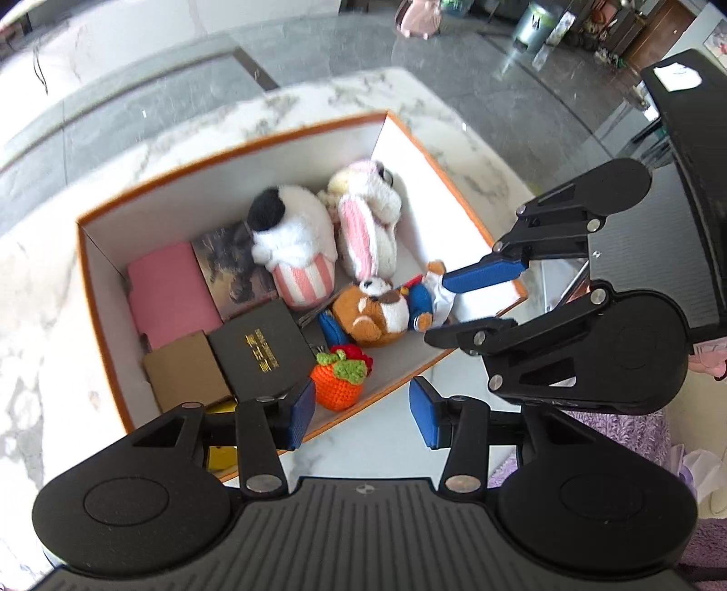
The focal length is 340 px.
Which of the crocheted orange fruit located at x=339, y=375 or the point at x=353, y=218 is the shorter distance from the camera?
crocheted orange fruit located at x=339, y=375
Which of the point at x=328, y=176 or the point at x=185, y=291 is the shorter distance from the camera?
point at x=185, y=291
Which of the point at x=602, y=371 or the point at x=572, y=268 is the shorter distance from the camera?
point at x=602, y=371
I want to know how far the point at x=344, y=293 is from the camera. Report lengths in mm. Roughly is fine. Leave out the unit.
294
